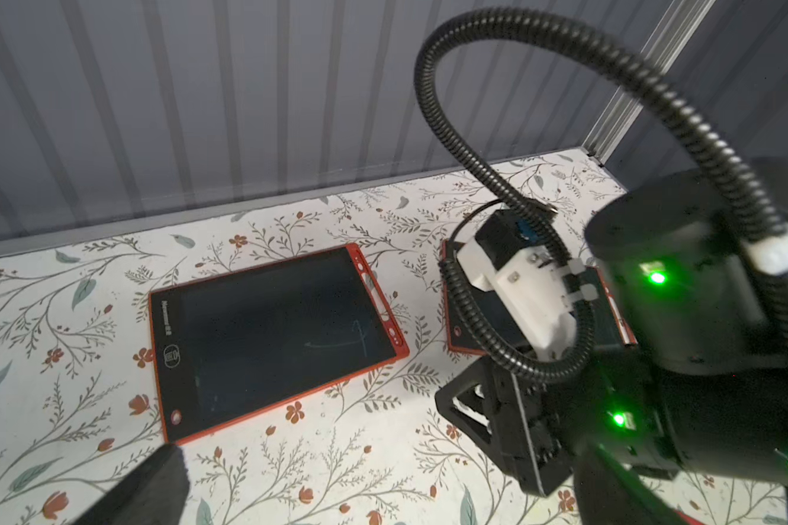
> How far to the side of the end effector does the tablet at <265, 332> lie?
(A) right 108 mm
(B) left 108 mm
B
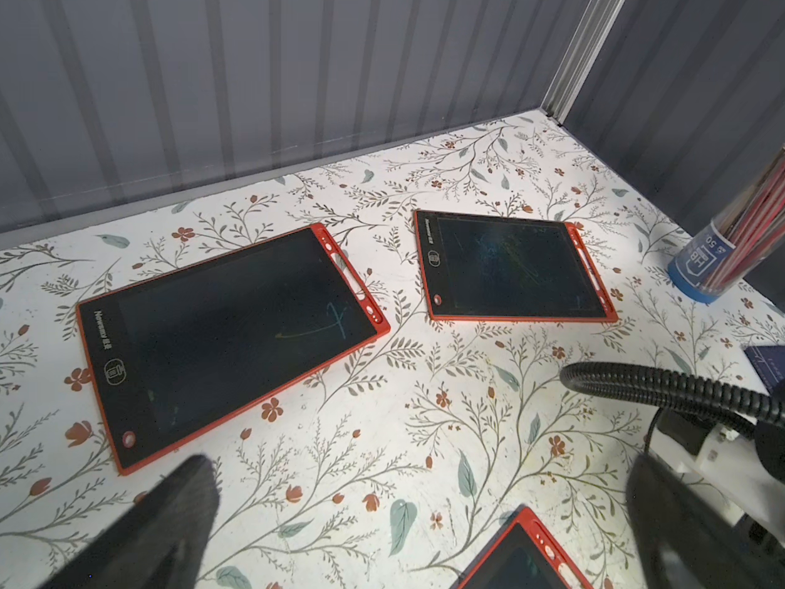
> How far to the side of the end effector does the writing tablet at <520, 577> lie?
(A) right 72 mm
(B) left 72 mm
A
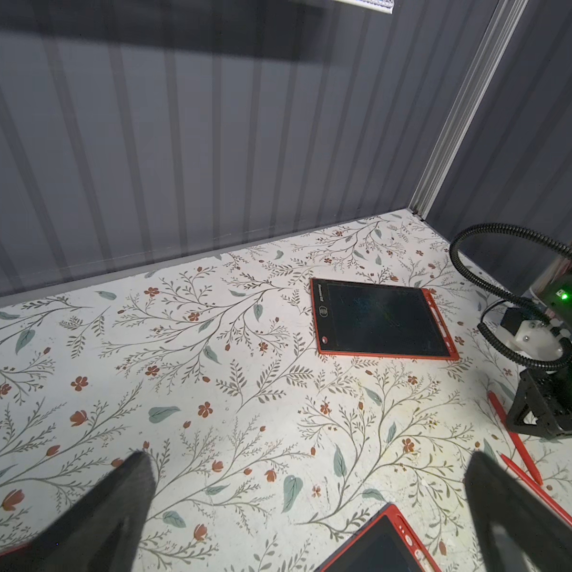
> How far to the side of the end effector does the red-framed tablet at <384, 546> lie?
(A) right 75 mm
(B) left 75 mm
A
